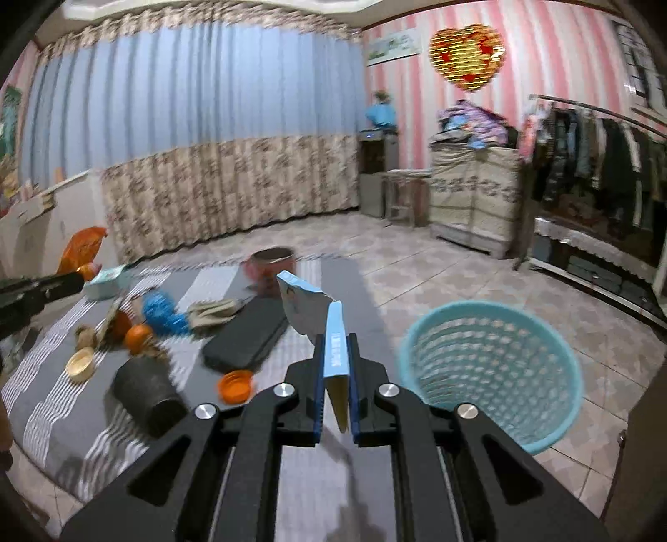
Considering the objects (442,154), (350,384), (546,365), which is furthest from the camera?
(442,154)

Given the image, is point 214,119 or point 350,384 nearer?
point 350,384

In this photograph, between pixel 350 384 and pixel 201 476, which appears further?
pixel 350 384

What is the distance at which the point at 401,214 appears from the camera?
2.629 metres

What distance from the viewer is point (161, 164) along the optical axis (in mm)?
1746

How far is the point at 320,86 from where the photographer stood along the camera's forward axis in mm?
2316

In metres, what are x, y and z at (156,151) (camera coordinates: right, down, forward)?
(-1.572, -1.085, 1.673)

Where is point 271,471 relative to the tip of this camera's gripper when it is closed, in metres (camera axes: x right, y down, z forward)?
(-0.015, 0.007, -0.086)

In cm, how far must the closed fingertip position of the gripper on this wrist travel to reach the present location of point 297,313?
8.7

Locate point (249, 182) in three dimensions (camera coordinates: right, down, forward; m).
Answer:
(-0.850, -0.912, 2.362)

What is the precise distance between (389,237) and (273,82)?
78.03 inches

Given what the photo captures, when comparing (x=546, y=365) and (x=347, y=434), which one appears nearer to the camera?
(x=347, y=434)

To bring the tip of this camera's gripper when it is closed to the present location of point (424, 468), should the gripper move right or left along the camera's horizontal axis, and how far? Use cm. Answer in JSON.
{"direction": "right", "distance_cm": 1.9}

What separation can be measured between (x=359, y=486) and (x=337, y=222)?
2685 millimetres

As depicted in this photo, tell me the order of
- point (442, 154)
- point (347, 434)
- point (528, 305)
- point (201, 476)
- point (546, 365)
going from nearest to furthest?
point (201, 476) < point (347, 434) < point (546, 365) < point (528, 305) < point (442, 154)

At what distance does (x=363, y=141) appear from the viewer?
8.797 feet

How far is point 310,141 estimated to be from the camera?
254.5cm

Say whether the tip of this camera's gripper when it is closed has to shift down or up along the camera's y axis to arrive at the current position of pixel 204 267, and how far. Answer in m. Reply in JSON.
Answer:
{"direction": "up", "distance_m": 0.051}

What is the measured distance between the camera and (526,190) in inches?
60.01

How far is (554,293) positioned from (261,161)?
275.8 centimetres

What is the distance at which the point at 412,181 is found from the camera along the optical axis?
2.434m

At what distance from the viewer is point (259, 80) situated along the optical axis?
1953 millimetres

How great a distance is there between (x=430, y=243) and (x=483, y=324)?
72.47 inches

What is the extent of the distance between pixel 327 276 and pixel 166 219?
2189 millimetres

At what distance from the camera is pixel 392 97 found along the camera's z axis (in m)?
2.434

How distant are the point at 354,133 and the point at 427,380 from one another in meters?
3.041

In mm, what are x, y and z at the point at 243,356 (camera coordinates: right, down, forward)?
(-106, 96, 276)
